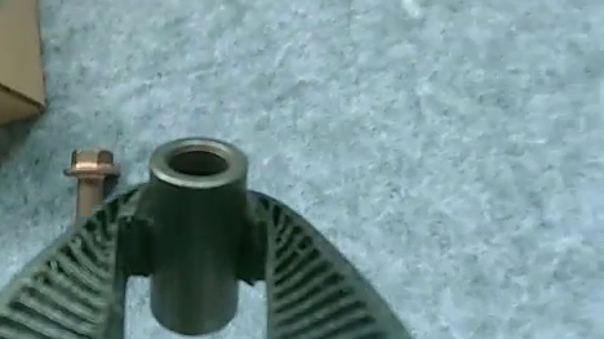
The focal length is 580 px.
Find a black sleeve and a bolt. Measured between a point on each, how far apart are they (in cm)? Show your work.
Black sleeve: at (194, 279), depth ≈ 11.0 cm
Bolt: at (89, 182), depth ≈ 21.2 cm
Offset in the image plane ≈ 4.5 cm
Depth offset = 21.2 - 11.0 = 10.2 cm
Total distance = √(offset in the image plane² + depth offset²) = √(4.5² + 10.2²) = 11.1 cm
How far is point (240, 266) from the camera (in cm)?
11.5
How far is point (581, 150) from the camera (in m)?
0.177
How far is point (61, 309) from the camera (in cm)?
8.6
